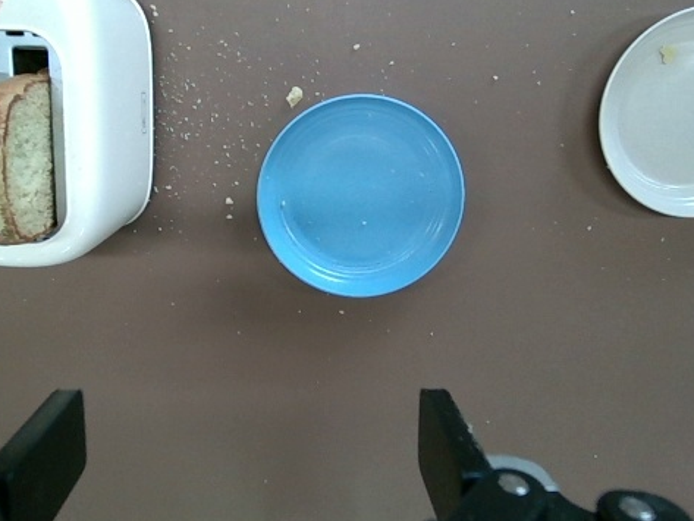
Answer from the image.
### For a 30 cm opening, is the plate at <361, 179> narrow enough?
yes

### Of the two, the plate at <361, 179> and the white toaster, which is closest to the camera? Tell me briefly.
It's the white toaster.

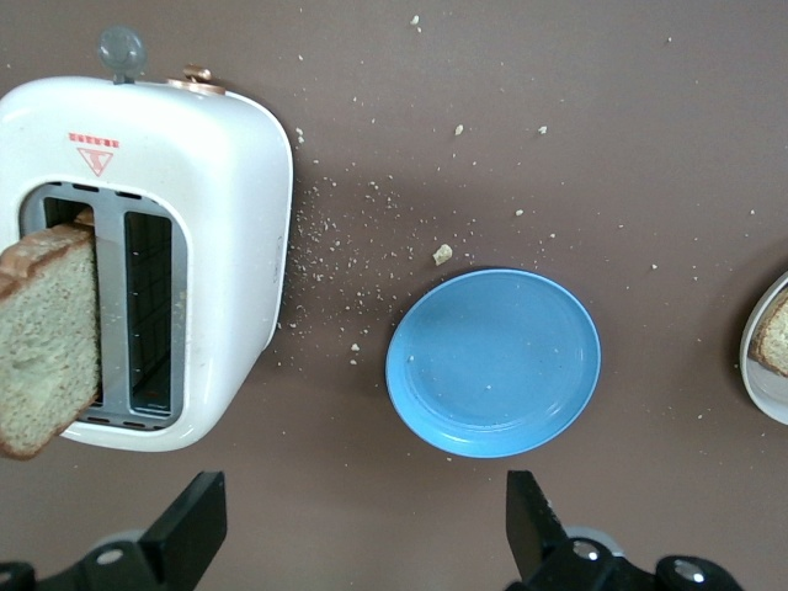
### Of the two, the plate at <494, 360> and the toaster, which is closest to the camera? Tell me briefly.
It's the toaster.

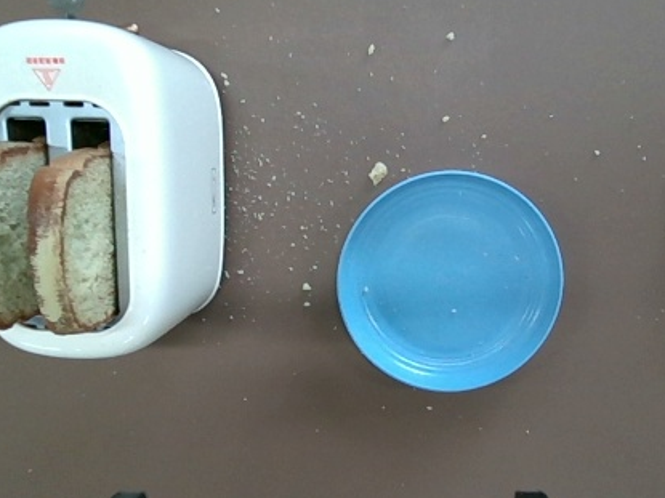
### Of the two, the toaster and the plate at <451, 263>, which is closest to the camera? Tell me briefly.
It's the toaster.

